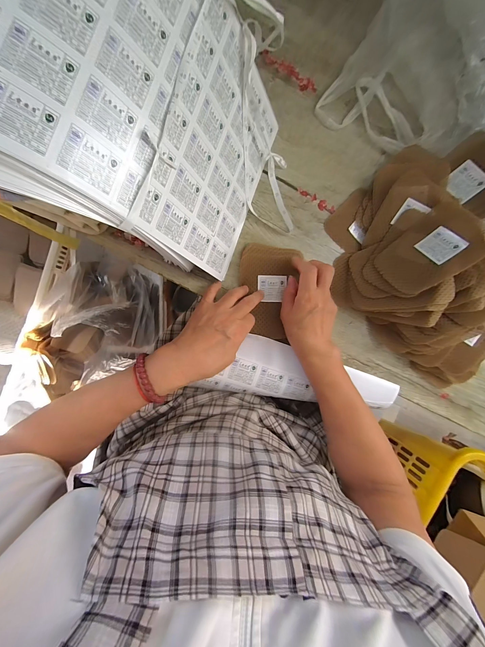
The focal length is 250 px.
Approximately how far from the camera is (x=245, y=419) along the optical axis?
1.149 ft

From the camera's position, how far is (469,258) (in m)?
0.320

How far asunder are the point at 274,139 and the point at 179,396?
42.8 cm

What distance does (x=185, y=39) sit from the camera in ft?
0.760

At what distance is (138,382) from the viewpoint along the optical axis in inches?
10.90

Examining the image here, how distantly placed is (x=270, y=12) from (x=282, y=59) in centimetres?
13.6

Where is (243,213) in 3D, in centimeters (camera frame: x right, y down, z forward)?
(0.2, -16.5, 38.0)

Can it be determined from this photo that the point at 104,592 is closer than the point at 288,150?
Yes

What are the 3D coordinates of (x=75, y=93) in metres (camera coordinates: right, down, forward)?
(-0.123, -0.170, 0.187)

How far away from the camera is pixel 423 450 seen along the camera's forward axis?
0.727 m

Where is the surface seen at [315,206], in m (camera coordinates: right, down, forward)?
(0.117, -0.187, 0.404)

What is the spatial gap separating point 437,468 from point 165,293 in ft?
2.786

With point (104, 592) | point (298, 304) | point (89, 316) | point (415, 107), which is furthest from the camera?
point (89, 316)

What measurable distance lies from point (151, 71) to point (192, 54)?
0.052m

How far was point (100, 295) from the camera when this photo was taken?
642 mm

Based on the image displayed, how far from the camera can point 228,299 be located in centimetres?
33.6

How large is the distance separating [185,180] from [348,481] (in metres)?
0.421

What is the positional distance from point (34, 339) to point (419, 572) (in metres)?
0.786

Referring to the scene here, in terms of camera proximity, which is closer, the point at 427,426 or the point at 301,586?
the point at 301,586

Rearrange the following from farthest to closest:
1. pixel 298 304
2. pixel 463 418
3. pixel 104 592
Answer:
pixel 463 418
pixel 298 304
pixel 104 592

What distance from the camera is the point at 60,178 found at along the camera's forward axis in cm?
19.1

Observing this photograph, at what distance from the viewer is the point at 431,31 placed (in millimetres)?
374

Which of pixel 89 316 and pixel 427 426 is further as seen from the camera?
pixel 427 426
